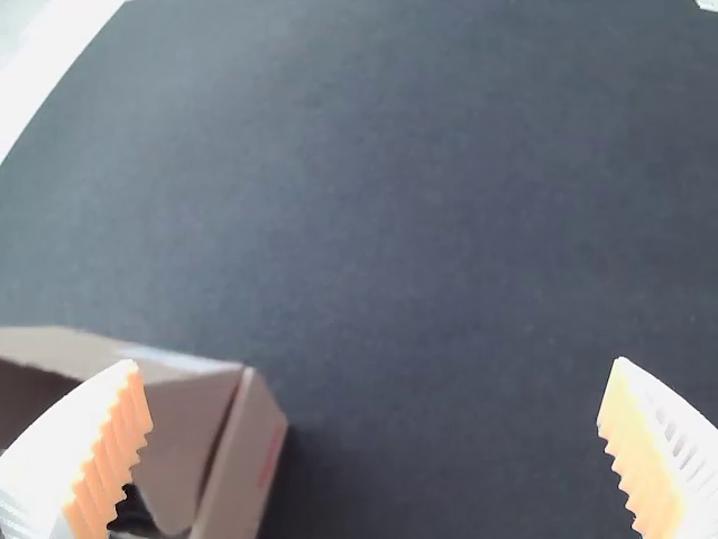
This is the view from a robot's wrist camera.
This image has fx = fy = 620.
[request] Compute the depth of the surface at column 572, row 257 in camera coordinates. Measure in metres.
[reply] Its depth is about 0.476 metres.
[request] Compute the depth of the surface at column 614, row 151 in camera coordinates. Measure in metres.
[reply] Its depth is about 0.535 metres.
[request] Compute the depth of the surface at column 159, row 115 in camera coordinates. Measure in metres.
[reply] Its depth is about 0.669 metres.
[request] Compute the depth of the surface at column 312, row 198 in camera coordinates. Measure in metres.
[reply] Its depth is about 0.553 metres.
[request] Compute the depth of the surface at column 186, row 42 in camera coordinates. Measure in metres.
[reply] Its depth is about 0.761 metres.
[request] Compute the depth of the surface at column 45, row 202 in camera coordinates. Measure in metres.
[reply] Its depth is about 0.618 metres.
